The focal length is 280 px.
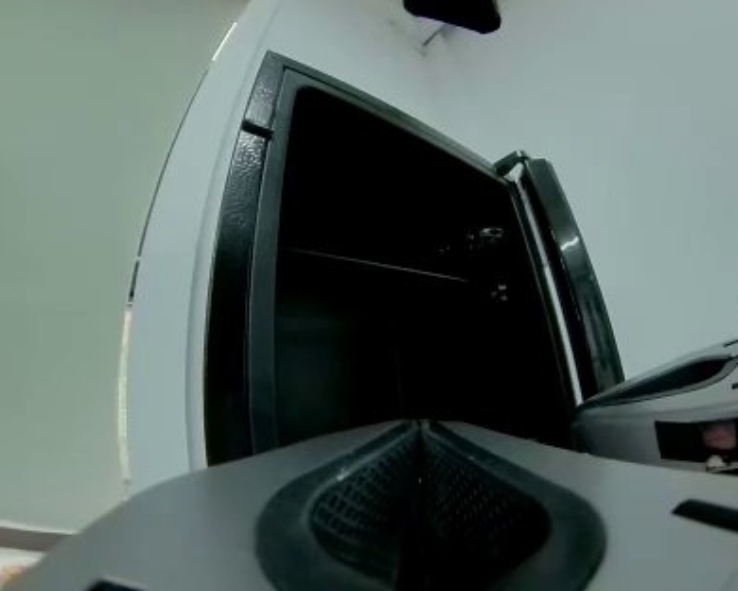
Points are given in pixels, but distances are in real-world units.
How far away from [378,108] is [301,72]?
0.284ft

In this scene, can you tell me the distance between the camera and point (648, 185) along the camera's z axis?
57.1cm

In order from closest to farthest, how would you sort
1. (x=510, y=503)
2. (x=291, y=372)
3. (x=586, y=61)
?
(x=510, y=503) → (x=291, y=372) → (x=586, y=61)

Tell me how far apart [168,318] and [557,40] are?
1614 millimetres

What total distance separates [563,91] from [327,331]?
119.5 centimetres

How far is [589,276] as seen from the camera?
28.7cm

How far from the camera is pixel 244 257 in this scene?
0.510 feet

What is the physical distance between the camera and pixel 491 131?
104.0 cm

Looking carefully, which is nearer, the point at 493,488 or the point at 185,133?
the point at 493,488

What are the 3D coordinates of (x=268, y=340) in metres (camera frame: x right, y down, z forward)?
(-0.054, 0.024, 0.153)

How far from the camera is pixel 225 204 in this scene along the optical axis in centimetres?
16.1

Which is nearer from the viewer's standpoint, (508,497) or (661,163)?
(508,497)

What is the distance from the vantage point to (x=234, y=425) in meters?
0.138

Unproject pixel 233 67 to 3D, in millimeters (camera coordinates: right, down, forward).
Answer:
(-371, -575, 595)

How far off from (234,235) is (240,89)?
0.684 meters

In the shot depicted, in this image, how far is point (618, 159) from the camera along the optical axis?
25.22 inches

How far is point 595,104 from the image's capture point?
2.251 feet

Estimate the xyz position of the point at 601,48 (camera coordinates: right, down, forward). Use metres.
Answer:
(0.841, -0.964, 0.644)

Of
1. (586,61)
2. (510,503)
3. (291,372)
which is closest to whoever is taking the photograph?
(510,503)

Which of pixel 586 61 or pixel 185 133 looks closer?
pixel 185 133

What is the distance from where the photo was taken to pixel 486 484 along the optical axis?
71 millimetres

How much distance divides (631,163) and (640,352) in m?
0.592

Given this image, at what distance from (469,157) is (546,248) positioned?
0.161m
